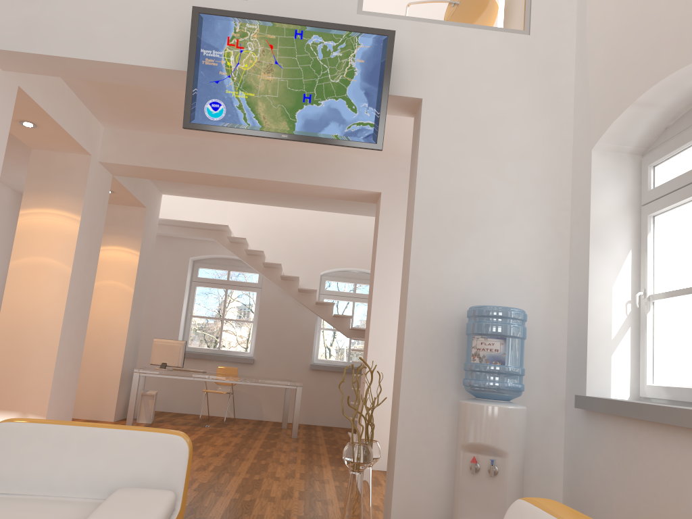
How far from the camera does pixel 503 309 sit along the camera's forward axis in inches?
145

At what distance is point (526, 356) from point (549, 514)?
230cm

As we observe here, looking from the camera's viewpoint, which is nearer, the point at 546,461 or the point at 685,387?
the point at 685,387

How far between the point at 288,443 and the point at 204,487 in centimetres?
297

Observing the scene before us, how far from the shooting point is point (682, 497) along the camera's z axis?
2720mm

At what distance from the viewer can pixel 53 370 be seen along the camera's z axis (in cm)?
601

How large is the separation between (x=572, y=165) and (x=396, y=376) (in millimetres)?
1974

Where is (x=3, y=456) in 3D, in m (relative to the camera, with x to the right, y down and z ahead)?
(-1.52, 0.87, 2.65)

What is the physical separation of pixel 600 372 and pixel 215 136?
466 cm

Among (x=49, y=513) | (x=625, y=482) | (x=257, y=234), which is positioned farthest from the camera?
(x=257, y=234)

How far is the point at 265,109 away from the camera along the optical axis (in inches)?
163

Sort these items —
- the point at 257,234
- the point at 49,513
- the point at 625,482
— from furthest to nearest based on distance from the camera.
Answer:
the point at 257,234
the point at 625,482
the point at 49,513

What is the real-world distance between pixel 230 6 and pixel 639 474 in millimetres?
3985

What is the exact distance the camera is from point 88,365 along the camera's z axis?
8.19m

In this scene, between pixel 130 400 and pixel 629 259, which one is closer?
pixel 629 259

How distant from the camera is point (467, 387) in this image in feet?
12.2

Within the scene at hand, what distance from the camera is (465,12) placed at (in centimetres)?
450

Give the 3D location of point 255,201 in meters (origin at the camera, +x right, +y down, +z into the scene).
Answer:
(-1.41, -0.89, 9.27)

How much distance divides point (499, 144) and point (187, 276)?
7.29 metres

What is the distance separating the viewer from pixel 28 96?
16.3ft

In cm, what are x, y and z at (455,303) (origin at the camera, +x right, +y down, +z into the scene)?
(75, 30, 410)

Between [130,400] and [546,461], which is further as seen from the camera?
[130,400]

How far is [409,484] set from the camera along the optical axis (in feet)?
12.7
